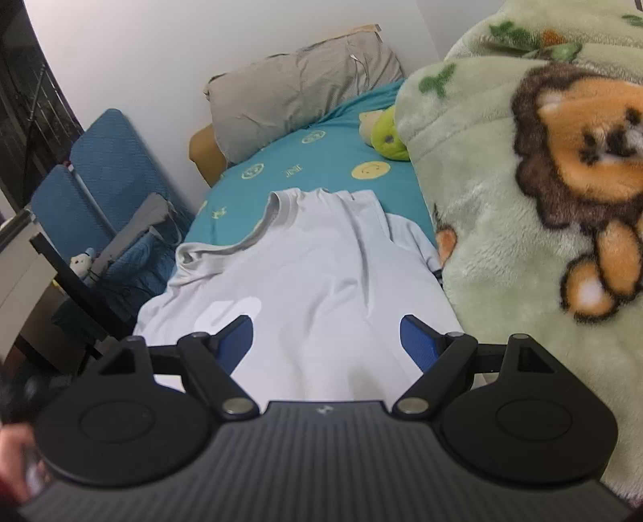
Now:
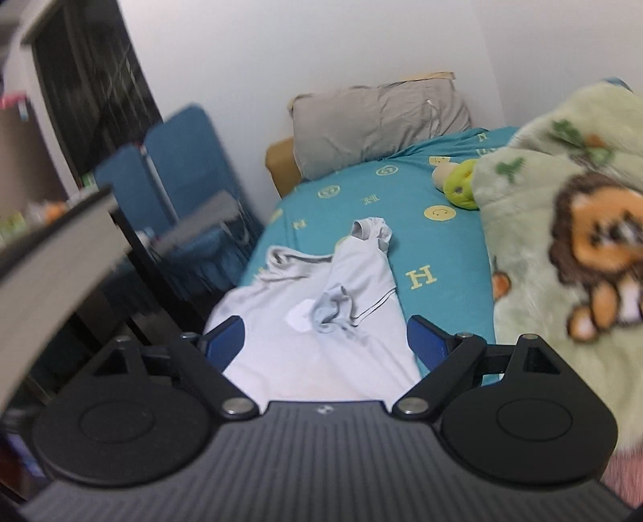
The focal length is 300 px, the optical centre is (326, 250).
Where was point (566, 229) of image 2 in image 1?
[539, 143]
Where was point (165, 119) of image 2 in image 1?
[86, 131]
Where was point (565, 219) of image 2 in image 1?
[534, 131]
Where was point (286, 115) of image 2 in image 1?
[205, 101]
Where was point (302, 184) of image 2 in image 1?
[228, 170]
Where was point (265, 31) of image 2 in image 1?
[173, 19]
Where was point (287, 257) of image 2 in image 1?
[199, 254]
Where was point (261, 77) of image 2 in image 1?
[173, 66]
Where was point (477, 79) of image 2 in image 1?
[406, 29]
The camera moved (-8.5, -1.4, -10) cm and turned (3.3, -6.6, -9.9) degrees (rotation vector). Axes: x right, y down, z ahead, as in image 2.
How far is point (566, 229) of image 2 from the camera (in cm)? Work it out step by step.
In image 1: (539, 143)
Lens distortion: too large to triangulate
Estimated depth ≈ 23.6 cm
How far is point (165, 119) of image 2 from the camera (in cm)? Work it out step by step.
In image 1: (86, 131)
Lens distortion: too large to triangulate
Estimated depth ≈ 116.2 cm
